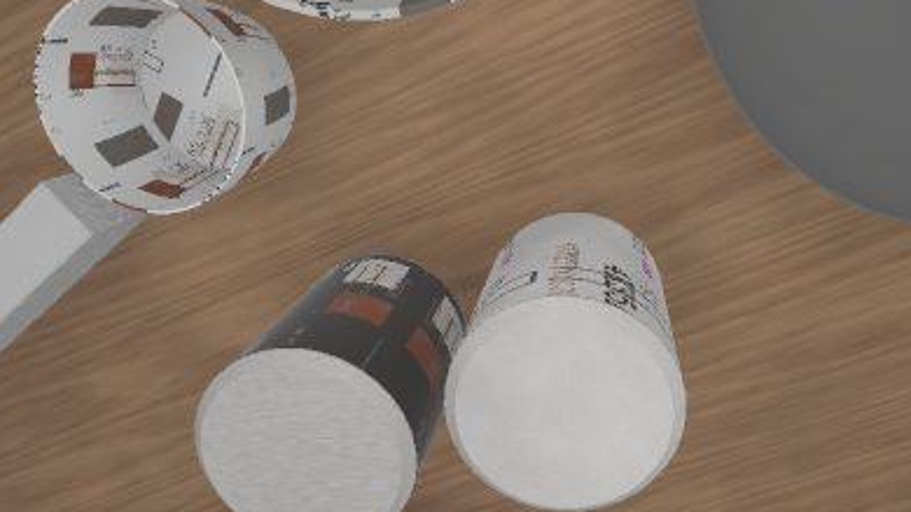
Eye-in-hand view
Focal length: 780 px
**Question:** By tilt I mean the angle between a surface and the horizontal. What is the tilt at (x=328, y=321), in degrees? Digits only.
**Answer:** 90

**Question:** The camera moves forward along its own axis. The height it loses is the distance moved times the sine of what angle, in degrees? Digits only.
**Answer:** 70

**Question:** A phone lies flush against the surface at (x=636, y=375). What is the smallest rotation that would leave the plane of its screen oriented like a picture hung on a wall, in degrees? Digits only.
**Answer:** 90

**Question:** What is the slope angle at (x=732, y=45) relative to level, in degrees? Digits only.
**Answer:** 27

